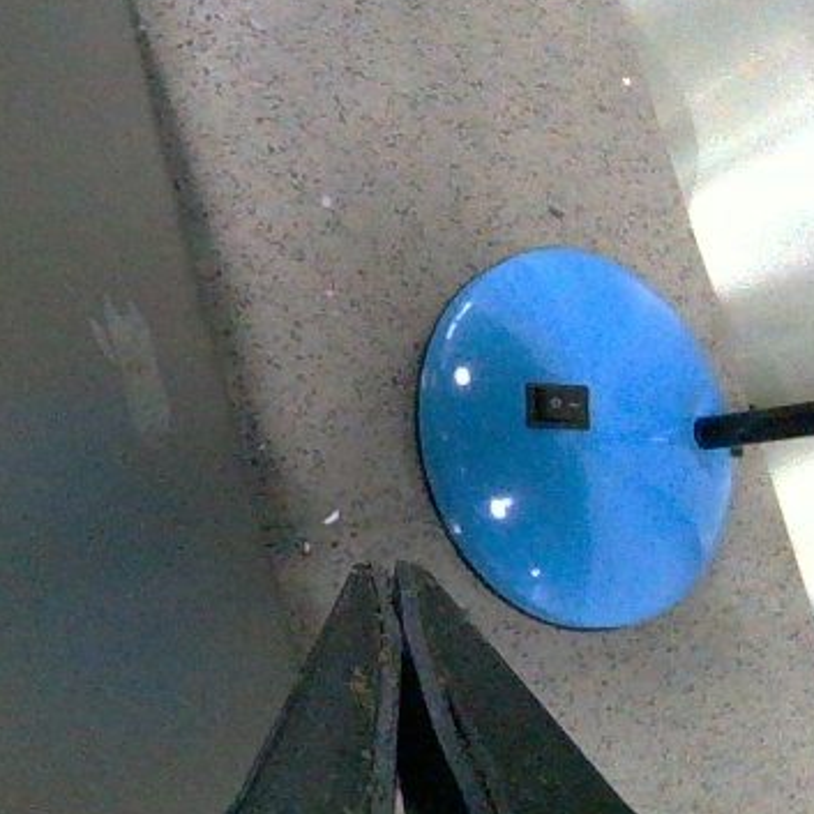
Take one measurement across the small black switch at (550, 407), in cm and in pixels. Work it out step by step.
Physical size ≈ 2.1 cm
Endpoints: (526, 407), (589, 407)
Apparent size = 589 - 526 = 63 px
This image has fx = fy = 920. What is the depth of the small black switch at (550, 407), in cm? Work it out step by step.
Depth = focal length * physical size / apparent size = 920 * 2.1 / 63 = 30.7 cm
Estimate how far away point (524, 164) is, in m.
0.365
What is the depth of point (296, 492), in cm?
29.1
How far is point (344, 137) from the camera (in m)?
0.330
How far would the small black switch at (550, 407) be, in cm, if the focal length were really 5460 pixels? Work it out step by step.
Depth = focal length * physical size / apparent size = 5460 * 2.1 / 63 = 182.0 cm
